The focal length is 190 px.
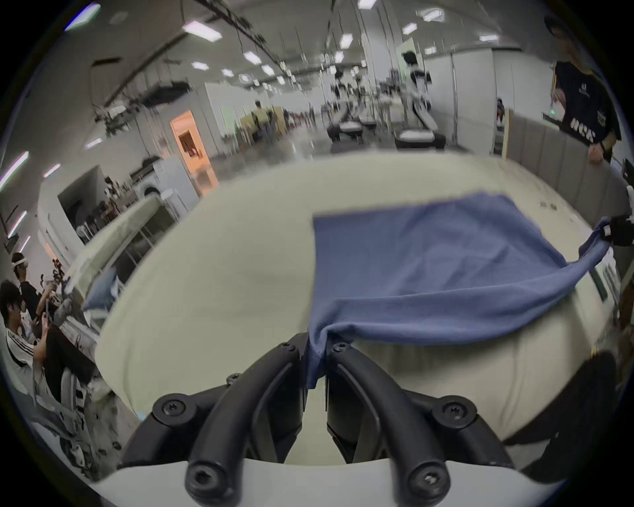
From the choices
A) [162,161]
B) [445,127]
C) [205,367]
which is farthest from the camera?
[445,127]

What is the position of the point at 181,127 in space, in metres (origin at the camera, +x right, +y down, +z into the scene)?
(-5.200, -4.861, 4.801)

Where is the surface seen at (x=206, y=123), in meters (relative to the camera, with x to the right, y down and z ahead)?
(-3.973, -4.734, 4.888)

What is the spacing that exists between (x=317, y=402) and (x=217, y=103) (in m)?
8.11

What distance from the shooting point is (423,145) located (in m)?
1.94

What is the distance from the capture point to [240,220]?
565mm

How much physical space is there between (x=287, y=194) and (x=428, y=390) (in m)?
0.65

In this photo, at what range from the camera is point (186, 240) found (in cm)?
56.3

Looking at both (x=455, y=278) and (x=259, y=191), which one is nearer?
(x=455, y=278)

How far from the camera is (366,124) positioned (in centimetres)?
384.8

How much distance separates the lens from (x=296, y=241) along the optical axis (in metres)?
0.42

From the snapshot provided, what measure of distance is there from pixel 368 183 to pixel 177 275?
65.9 centimetres

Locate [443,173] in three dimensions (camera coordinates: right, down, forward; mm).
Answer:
(497, -318, 584)

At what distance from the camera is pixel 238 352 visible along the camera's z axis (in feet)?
0.81

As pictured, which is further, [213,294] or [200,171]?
[200,171]

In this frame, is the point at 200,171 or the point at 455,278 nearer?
the point at 455,278

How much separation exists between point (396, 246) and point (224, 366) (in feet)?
1.21

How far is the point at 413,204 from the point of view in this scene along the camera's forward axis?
43.8 centimetres

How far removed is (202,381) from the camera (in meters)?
0.21

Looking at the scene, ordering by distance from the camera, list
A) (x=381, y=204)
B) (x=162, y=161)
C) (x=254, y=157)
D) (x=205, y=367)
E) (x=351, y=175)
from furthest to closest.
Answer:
(x=254, y=157) → (x=162, y=161) → (x=351, y=175) → (x=381, y=204) → (x=205, y=367)

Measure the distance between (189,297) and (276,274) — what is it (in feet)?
0.71

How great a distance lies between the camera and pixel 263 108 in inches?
174.65

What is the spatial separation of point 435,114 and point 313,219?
4213 mm
